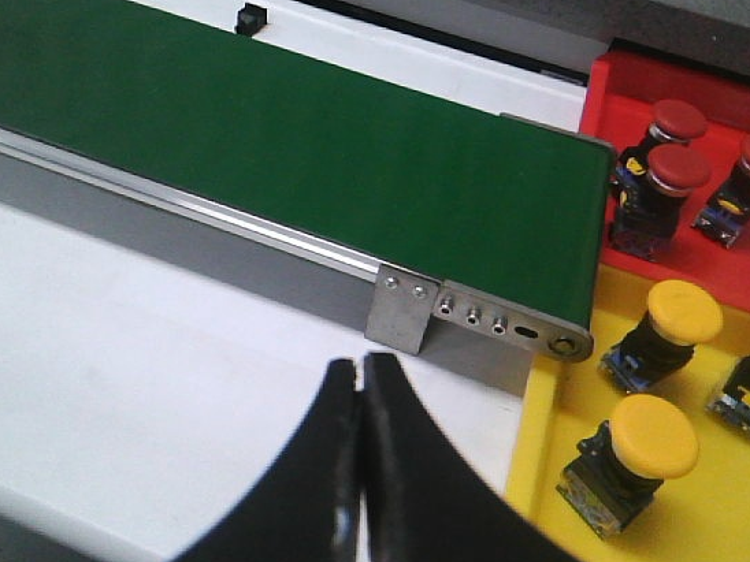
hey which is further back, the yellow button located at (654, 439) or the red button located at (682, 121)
The red button.
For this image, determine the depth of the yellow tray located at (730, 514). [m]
0.348 meters.
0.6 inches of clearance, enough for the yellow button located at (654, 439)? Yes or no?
No.
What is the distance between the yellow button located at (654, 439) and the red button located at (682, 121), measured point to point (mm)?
240 millimeters.
